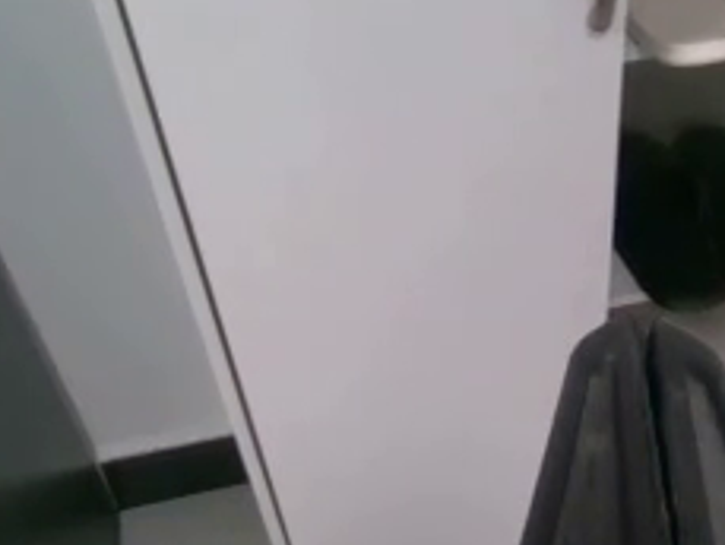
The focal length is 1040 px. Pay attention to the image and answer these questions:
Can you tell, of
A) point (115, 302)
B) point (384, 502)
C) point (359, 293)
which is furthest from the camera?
point (115, 302)

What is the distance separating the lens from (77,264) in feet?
2.892

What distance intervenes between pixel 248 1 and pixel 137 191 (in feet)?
1.235

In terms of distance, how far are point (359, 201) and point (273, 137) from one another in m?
0.059

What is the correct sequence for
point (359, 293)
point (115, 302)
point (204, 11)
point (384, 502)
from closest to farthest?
point (204, 11)
point (359, 293)
point (384, 502)
point (115, 302)

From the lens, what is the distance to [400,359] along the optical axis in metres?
0.643

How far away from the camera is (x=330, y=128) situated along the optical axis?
538 mm

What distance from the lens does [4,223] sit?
0.851 m

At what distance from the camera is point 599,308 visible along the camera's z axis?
645 millimetres

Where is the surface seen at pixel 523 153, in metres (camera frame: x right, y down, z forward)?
(0.088, -0.064, 0.566)

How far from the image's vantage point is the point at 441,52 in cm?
52.1

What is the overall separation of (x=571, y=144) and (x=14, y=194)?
0.454 m

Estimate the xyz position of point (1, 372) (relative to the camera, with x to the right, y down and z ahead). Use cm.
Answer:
(-25.9, 7.7, 81.7)

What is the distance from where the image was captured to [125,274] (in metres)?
0.894

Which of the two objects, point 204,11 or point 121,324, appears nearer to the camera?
point 204,11

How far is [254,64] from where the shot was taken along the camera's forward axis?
1.674 ft

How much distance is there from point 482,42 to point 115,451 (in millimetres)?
632

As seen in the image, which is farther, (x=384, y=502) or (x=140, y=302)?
(x=140, y=302)

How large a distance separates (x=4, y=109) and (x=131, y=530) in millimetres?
424

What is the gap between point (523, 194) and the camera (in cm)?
58.2

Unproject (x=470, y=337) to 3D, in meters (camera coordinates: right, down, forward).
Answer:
(0.067, 0.040, 0.642)

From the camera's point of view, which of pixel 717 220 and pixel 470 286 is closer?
pixel 470 286

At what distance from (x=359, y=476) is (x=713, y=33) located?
0.363 metres
